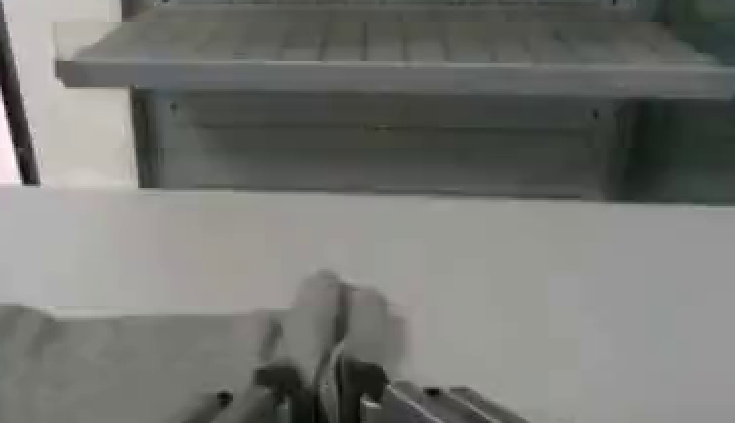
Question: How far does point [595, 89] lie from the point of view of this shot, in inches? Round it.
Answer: approximately 34 inches

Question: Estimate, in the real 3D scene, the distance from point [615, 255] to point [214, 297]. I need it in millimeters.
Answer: approximately 185 millimeters

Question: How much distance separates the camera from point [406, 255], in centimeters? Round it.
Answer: approximately 31 centimeters

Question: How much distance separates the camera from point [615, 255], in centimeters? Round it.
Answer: approximately 31 centimeters

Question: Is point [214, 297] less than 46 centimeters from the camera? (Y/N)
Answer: Y

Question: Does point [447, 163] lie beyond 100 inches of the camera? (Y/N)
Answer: N

